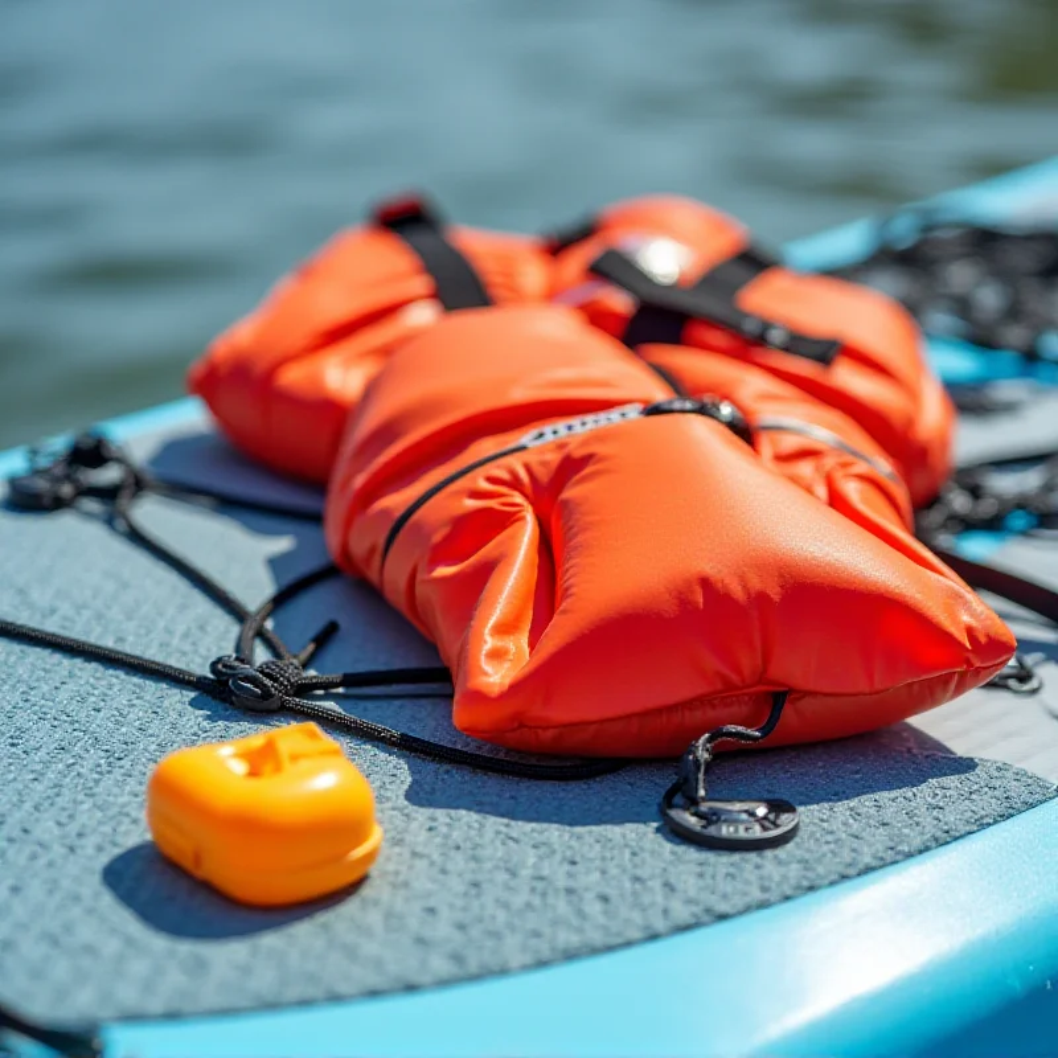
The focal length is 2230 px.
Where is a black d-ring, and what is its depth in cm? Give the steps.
Location: (729, 821)
Endpoints: (661, 813), (796, 829)
Span in pixels = √((796 − 661)² + (829 − 813)²) = 136 px
Real span ≈ 5.6 cm
Distance from the camera = focal length × real span / span in pixels = 2230 × 5.6 / 136 = 91.8 cm
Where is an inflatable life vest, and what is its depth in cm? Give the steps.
Location: (638, 549)
Endpoints: (341, 448), (997, 671)
Span in pixels = √((997 − 341)² + (671 − 448)²) = 693 px
Real span ≈ 30.4 cm
Distance from the camera = focal length × real span / span in pixels = 2230 × 30.4 / 693 = 97.8 cm
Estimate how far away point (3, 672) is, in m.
1.038
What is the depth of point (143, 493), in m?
1.312
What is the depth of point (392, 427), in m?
1.134
